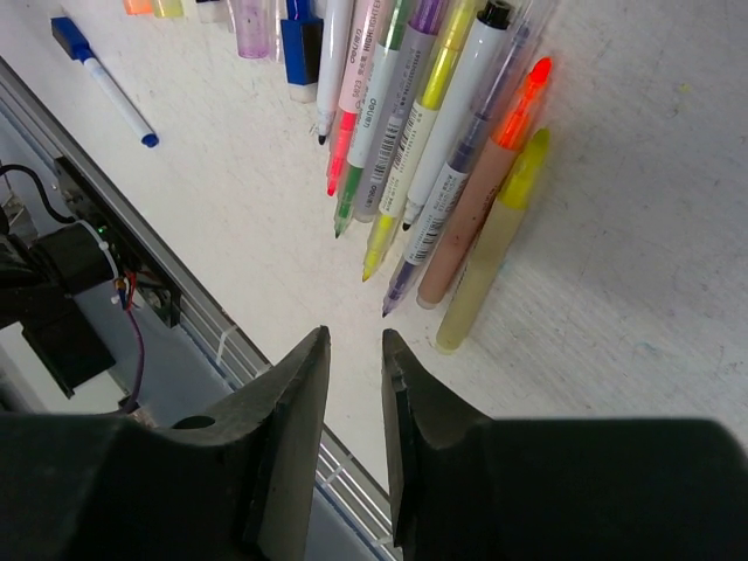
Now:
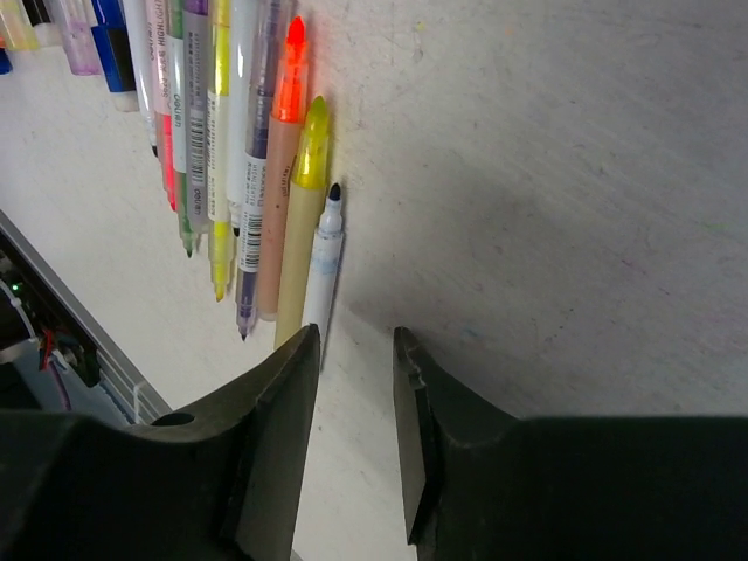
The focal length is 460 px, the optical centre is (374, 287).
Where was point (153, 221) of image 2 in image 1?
[292, 197]
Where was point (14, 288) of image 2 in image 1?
[100, 230]
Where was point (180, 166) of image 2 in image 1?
[357, 161]
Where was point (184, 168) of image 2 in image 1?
[361, 164]
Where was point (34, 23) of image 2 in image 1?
[200, 1]
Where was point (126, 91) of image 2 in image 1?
[308, 84]
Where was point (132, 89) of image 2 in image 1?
[313, 82]
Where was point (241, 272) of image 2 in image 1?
[403, 263]
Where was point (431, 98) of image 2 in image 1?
[673, 152]
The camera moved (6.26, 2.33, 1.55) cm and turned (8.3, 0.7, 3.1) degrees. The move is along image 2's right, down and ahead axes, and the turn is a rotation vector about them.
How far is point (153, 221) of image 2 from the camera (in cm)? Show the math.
Match in image 1: (292, 197)
Lens distortion: small
With the camera's turn undone = (292, 197) rotated by (-8.3, -0.7, -3.1) degrees = (285, 269)
Disparity in x = 285 - 153 = 132 px
Pixels from centre = 285 - 374 = -89 px
Depth = (focal length * move right - pixels from centre * move ahead) / disparity = (460 * 6.26 - (-89) * 1.55) / 132 = (2879.6 - (-137.95)) / 132 = 3017.55 / 132 = 22.9 cm
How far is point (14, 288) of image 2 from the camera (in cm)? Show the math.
Match in image 1: (100, 230)
Lens distortion: small
With the camera's turn undone = (100, 230) rotated by (-8.3, -0.7, -3.1) degrees = (93, 312)
Disparity in x = 93 - 14 = 79 px
Pixels from centre = 93 - 374 = -281 px
Depth = (focal length * move right - pixels from centre * move ahead) / disparity = (460 * 6.26 - (-281) * 1.55) / 79 = (2879.6 - (-435.55)) / 79 = 3315.15 / 79 = 42.0 cm
